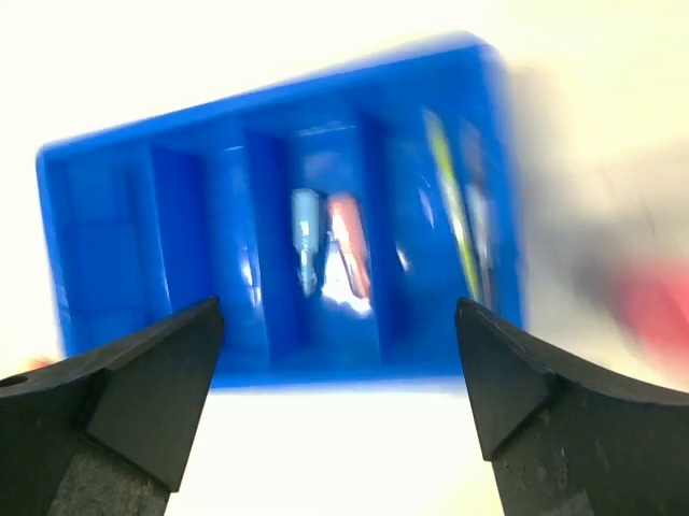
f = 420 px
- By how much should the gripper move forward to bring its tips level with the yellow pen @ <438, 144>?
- about 19.0 cm
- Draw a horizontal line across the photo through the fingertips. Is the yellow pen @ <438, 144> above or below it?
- above
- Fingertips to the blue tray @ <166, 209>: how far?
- about 26.9 cm
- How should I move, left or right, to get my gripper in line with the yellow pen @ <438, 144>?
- right
